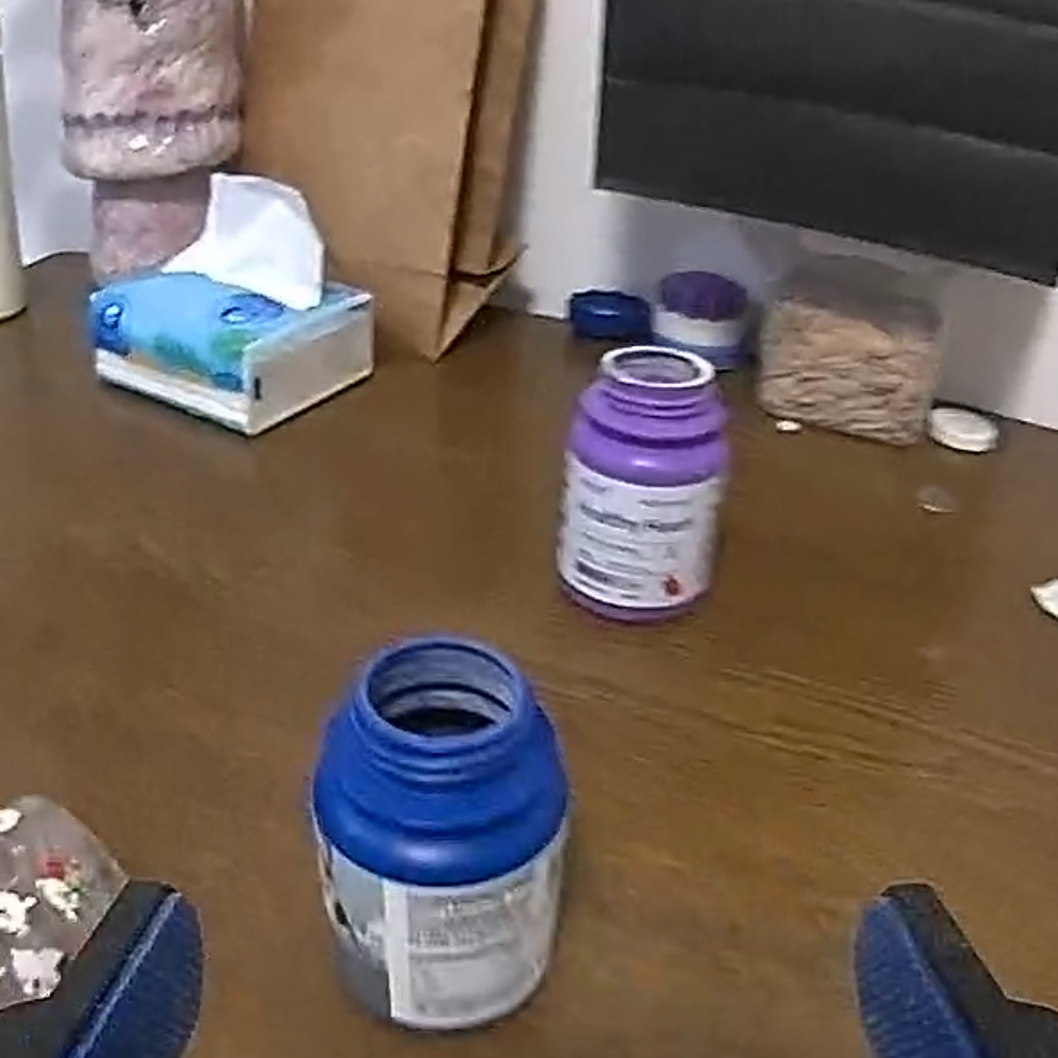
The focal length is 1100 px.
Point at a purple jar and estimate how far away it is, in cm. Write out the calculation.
Location: (639, 448)
Endpoints: (630, 620), (657, 347)
Size in pixels = √((657 − 630)² + (620 − 347)²) = 274 px
Physical size ≈ 10.8 cm
Depth = focal length × physical size / size in pixels = 1100 × 10.8 / 274 = 43.4 cm
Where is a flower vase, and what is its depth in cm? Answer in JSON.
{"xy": [145, 38], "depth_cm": 60.4}
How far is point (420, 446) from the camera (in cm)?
55.3
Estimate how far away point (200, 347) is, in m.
0.537
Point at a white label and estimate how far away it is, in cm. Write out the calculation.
Location: (630, 545)
Endpoints: (560, 527), (712, 549)
Size in pixels = √((712 − 560)² + (549 − 527)²) = 154 px
Physical size ≈ 6.0 cm
Depth = focal length × physical size / size in pixels = 1100 × 6.0 / 154 = 42.9 cm
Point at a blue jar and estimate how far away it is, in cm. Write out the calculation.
Location: (441, 771)
Endpoints: (314, 833), (564, 833)
Size in pixels = 564 − 314 = 250 px
Physical size ≈ 5.8 cm
Depth = focal length × physical size / size in pixels = 1100 × 5.8 / 250 = 25.5 cm
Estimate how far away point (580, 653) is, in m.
0.422
